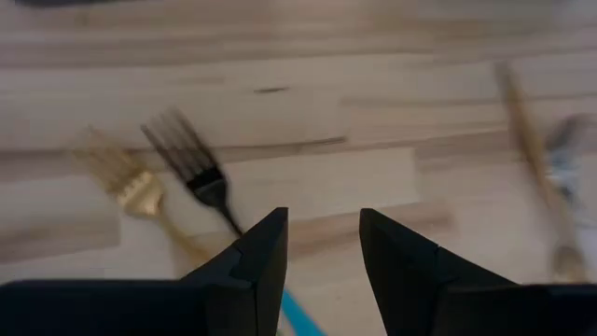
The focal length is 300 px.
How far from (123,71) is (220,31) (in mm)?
68

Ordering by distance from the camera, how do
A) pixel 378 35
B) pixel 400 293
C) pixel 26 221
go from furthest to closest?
1. pixel 378 35
2. pixel 26 221
3. pixel 400 293

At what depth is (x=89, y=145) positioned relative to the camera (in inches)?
7.30

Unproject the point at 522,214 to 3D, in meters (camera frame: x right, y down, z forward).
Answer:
(0.179, 0.035, 0.241)

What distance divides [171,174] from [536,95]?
293 millimetres

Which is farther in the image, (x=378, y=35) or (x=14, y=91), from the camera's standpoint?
(x=378, y=35)

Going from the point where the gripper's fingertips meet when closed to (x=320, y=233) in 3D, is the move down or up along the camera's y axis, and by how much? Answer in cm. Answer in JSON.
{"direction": "down", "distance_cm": 2.5}

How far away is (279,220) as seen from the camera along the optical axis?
0.09m

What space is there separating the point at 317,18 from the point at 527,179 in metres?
0.21

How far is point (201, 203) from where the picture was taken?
0.20 meters

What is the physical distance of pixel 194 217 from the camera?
19.5 cm

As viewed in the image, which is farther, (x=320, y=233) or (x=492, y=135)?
(x=492, y=135)

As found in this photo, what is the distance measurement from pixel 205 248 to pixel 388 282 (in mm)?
145

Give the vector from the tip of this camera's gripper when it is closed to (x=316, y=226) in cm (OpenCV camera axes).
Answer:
(0.1, 1.9, 10.1)

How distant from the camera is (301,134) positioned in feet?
0.69

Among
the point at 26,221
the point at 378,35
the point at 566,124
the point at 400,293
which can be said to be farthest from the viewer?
the point at 566,124

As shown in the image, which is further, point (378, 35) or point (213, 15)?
point (378, 35)

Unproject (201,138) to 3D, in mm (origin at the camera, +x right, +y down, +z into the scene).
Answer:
(-65, -21, 199)

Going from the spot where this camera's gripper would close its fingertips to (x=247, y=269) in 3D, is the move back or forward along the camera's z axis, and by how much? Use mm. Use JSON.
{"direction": "back", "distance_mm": 47}

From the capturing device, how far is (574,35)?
0.26m

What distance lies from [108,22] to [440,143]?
24.5 centimetres

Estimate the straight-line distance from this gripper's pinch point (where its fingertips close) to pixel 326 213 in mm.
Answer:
103

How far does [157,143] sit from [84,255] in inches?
3.16

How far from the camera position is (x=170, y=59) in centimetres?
19.7

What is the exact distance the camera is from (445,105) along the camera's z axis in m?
0.23

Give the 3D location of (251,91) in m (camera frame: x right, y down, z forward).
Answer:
(-0.033, -0.054, 0.206)

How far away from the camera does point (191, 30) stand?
20.1 cm
